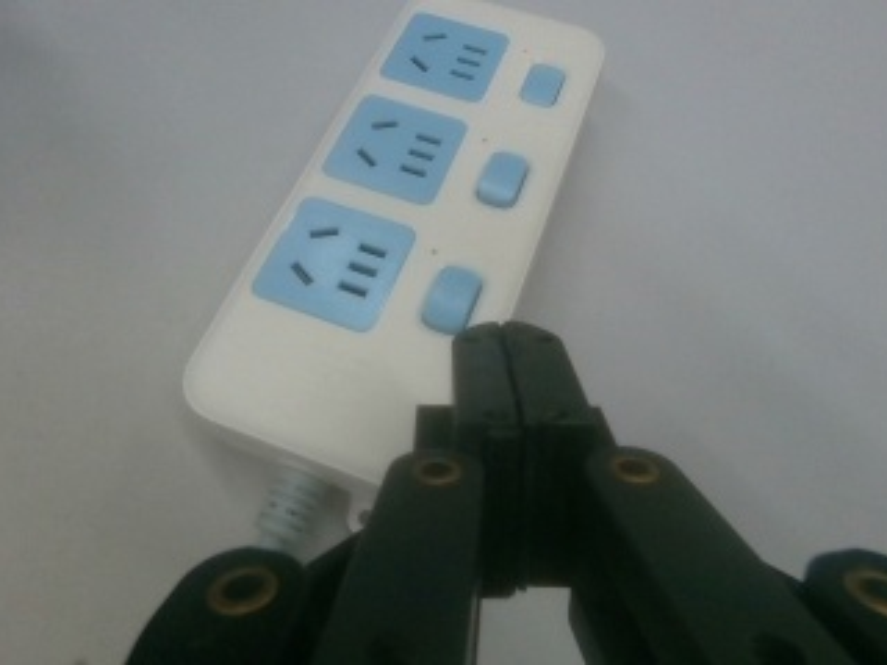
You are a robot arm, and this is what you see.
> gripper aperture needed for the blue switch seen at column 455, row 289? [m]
about 0.011 m
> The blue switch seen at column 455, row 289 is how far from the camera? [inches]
about 6.1 in
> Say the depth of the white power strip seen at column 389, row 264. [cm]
about 16.0 cm
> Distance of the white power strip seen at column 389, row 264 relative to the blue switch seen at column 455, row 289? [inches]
about 0.8 in
